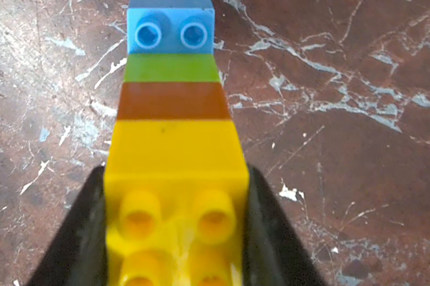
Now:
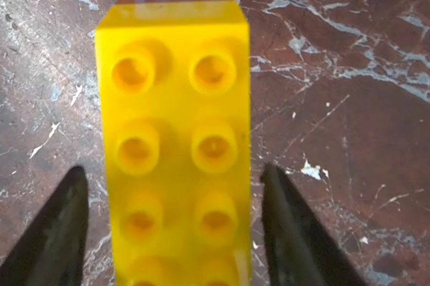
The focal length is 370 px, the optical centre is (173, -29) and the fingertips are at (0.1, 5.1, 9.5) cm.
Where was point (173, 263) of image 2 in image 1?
out of view
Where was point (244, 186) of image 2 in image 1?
out of view
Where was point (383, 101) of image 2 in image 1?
[355, 130]
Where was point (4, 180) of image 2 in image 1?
out of view
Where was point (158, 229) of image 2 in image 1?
out of view
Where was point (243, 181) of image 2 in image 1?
out of view
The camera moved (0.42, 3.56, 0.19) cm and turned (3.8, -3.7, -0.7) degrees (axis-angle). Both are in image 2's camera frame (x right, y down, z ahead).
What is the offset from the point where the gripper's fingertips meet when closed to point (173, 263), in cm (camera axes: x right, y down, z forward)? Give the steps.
Match in image 1: out of view, so can't triangulate
Depth ≈ 8.2 cm
Right of the camera ≈ 0.0 cm
Down from the camera ≈ 6.0 cm
Offset = (right, down, depth) - fingertips = (0.0, 6.0, 8.2) - (0.1, 5.1, 9.5) = (-0.1, 0.9, -1.3) cm
Between the fingers? yes
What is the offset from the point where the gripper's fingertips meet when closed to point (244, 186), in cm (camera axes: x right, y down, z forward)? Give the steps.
Match in image 1: out of view, so can't triangulate
Depth ≈ 7.9 cm
Right of the camera ≈ 1.5 cm
Down from the camera ≈ 4.3 cm
Offset = (right, down, depth) - fingertips = (1.5, 4.3, 7.9) - (0.1, 5.1, 9.5) = (1.4, -0.8, -1.6) cm
Between the fingers? maybe
